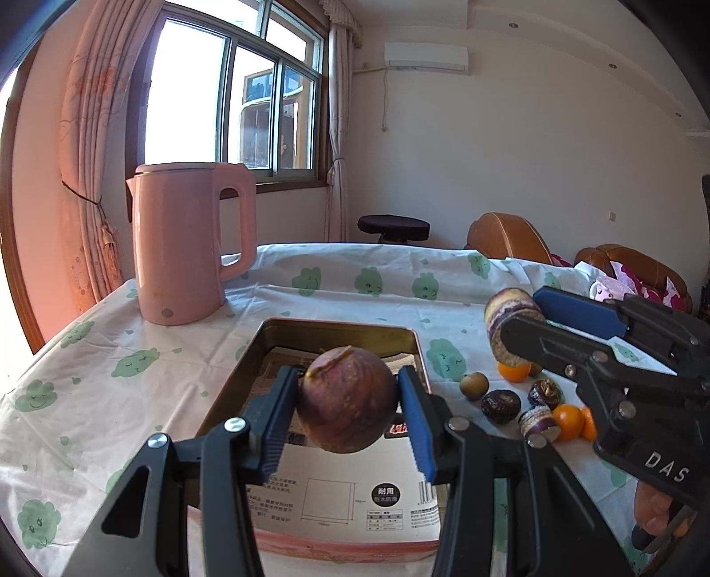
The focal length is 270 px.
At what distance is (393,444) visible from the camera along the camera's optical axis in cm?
18.6

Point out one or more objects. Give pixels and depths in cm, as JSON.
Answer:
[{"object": "open metal tin", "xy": [240, 369], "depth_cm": 19.8}, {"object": "round brown-purple fruit", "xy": [346, 400], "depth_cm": 9.9}, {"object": "stool", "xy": [394, 227], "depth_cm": 199.6}, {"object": "small brown fruit", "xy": [474, 385], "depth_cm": 22.2}, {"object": "pink kettle", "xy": [191, 244], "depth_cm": 30.3}]

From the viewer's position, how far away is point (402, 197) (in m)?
2.382

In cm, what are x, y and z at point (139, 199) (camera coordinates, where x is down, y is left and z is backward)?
(-13.1, 26.3, -24.9)

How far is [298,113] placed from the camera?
1810mm

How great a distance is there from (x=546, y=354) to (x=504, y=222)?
5.098 ft

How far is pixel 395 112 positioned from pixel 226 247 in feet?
6.536

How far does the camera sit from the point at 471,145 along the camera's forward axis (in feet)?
6.485

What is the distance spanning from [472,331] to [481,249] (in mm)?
1594

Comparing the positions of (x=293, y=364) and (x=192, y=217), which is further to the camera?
(x=192, y=217)

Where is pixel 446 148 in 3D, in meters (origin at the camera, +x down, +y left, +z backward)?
(-1.421, -0.907, -2.069)

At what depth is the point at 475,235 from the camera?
182.1cm

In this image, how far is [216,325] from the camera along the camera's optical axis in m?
0.327

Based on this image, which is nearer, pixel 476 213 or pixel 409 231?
pixel 409 231

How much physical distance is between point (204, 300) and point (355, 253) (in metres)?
0.250

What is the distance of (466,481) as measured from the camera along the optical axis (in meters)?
0.053

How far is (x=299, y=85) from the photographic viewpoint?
166.6cm

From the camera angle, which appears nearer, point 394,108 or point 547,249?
point 547,249
